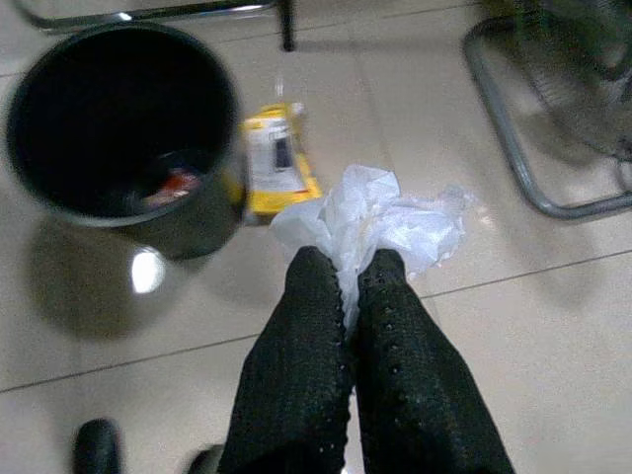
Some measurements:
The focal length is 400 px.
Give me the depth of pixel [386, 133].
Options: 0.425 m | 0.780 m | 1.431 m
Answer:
0.780 m
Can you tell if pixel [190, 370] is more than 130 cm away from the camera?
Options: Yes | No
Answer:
No
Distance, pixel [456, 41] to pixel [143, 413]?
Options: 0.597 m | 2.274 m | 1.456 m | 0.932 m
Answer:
0.932 m
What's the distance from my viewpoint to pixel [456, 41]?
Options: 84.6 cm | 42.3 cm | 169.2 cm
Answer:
84.6 cm
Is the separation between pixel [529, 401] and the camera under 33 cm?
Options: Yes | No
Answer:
No
